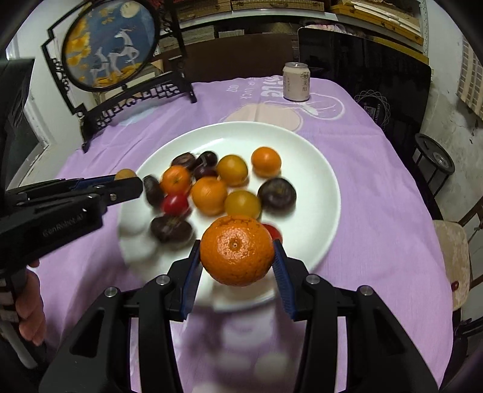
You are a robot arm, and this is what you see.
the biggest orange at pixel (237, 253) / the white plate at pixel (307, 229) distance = 4 inches
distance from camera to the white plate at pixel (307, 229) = 7 inches
